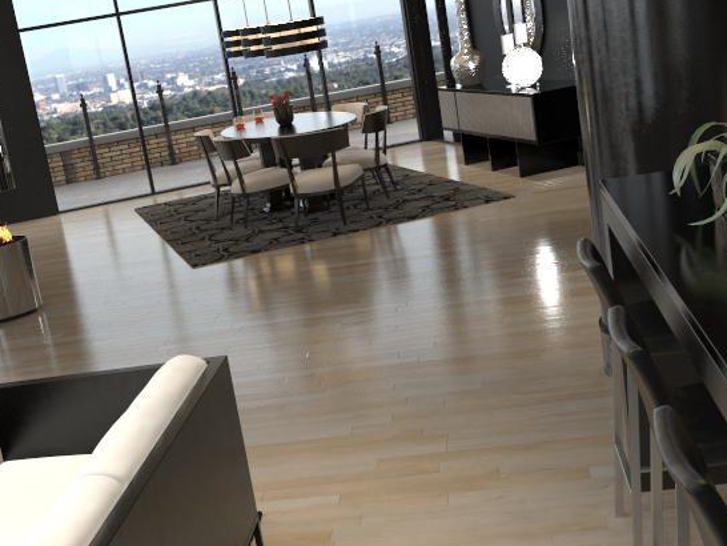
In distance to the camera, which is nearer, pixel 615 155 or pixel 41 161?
pixel 615 155

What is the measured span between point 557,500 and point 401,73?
10455mm

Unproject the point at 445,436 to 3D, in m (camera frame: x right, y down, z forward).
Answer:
(0.33, 0.67, 4.81)

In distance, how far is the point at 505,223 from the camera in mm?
8789

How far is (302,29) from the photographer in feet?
31.9

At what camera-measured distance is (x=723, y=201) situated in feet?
10.2

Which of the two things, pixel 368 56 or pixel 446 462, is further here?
pixel 368 56

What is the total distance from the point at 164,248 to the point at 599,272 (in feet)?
23.3

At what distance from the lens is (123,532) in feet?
8.42

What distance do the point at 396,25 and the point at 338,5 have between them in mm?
733

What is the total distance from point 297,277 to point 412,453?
3.54 meters

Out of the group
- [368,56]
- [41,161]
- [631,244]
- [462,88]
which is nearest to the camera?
[631,244]

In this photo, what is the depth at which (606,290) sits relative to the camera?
130 inches

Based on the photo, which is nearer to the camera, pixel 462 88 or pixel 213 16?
pixel 462 88

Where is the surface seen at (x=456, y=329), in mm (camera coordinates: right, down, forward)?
(492, 303, 6282)

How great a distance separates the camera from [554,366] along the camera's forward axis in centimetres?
545

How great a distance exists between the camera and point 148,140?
1333 cm

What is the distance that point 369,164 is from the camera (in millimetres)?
10448

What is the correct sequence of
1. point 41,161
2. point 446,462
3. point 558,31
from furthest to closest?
point 41,161 → point 558,31 → point 446,462

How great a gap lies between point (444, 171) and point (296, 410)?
6.61m

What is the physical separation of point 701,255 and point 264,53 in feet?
26.7

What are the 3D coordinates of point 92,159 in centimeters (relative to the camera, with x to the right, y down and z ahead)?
(-305, -128, 1318)

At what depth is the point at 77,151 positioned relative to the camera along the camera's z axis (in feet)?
43.1
